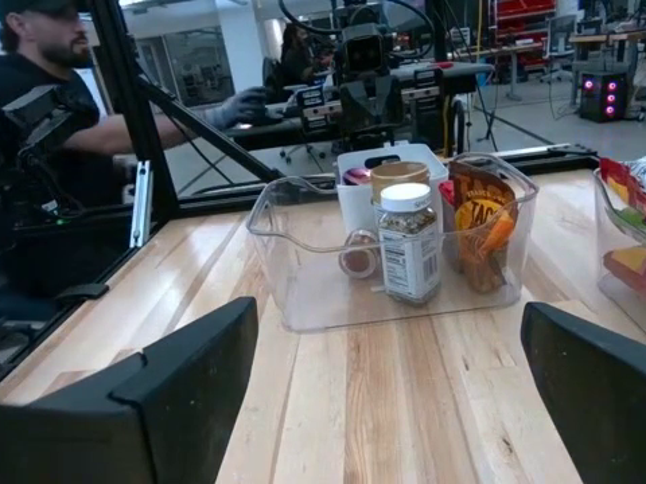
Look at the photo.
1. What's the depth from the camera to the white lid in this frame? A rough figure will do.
about 15 in
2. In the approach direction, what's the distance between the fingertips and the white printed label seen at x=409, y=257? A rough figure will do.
about 10 in
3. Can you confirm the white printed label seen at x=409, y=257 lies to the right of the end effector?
yes
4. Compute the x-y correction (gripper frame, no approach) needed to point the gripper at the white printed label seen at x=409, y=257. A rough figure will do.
right 2 in, down 4 in
